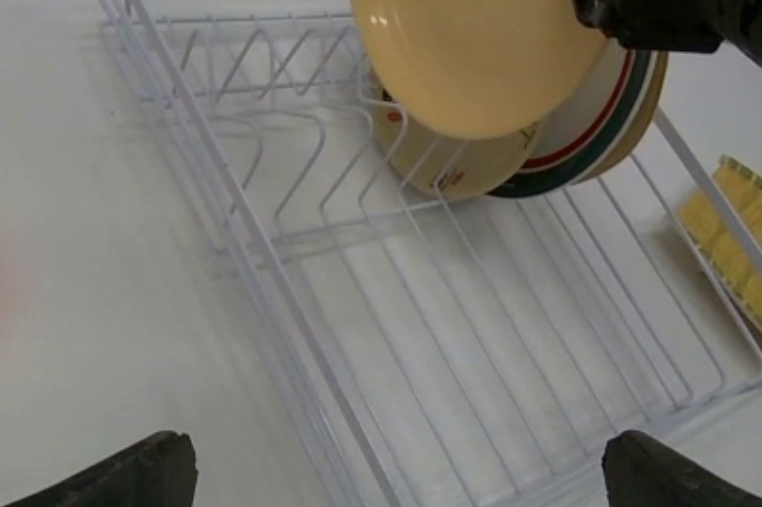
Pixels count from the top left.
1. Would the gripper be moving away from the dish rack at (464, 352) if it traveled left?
Yes.
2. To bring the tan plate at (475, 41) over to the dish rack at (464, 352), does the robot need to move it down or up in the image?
Down.
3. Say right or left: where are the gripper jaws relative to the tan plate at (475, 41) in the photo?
Left.
